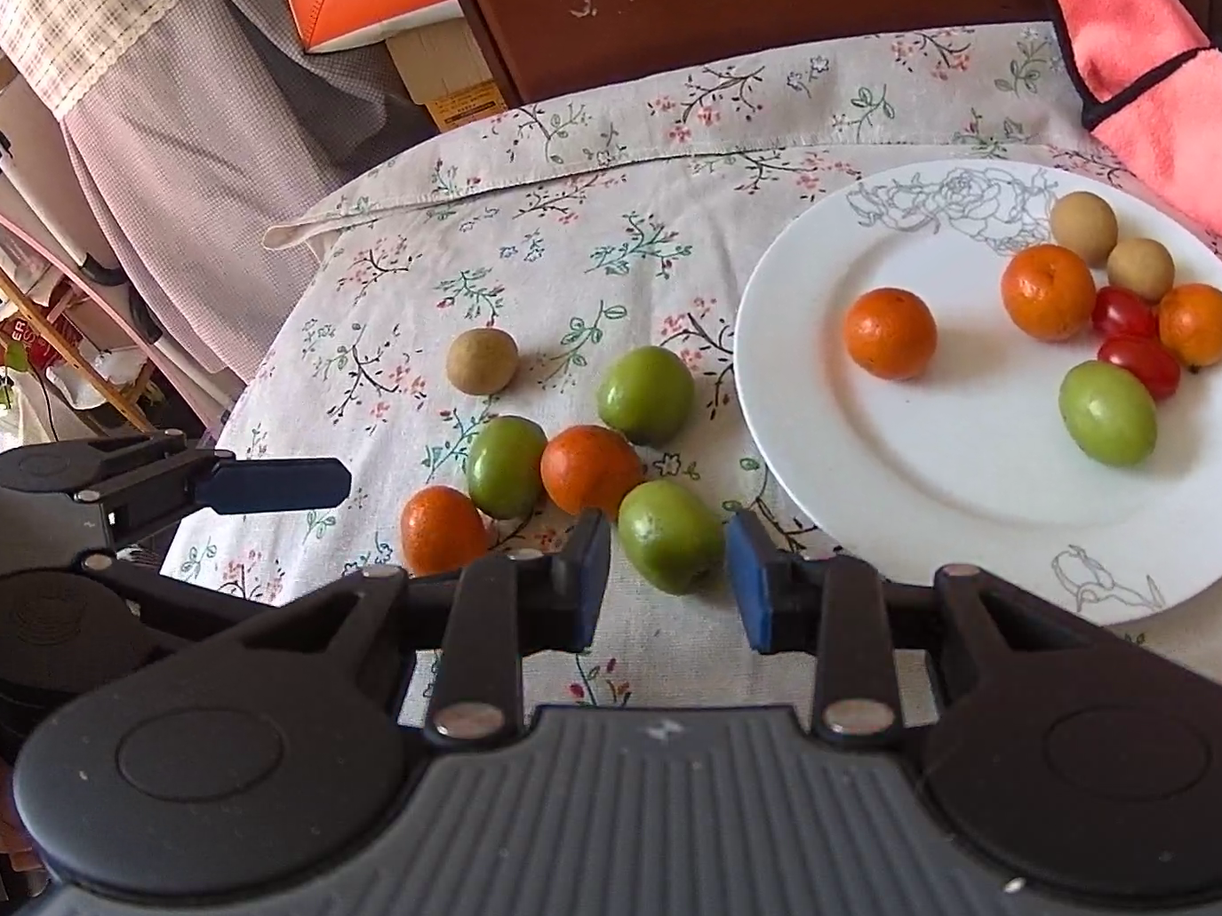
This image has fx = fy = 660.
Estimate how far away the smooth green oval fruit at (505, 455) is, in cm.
21.6
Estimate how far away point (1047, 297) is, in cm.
18.7
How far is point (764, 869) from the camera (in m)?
0.039
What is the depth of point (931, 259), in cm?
24.0
